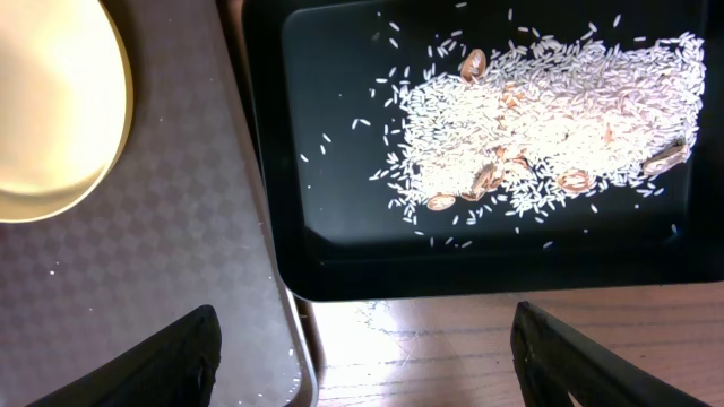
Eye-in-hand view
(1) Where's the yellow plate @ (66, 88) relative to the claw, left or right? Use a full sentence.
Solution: Compared with the jaws, the yellow plate @ (66, 88) is off to the left.
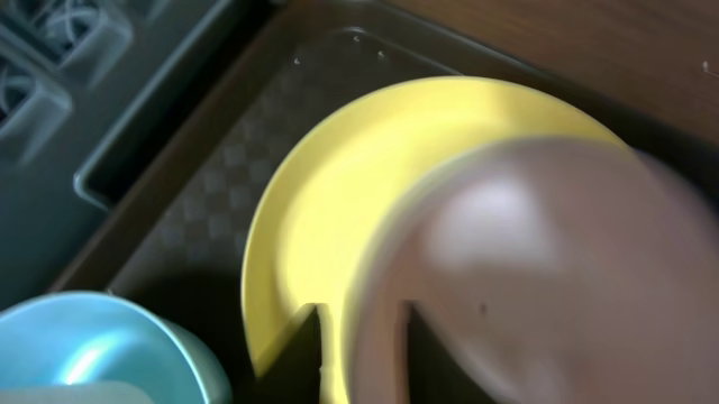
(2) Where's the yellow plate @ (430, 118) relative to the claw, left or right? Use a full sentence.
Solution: Compared with the jaws, the yellow plate @ (430, 118) is off to the right.
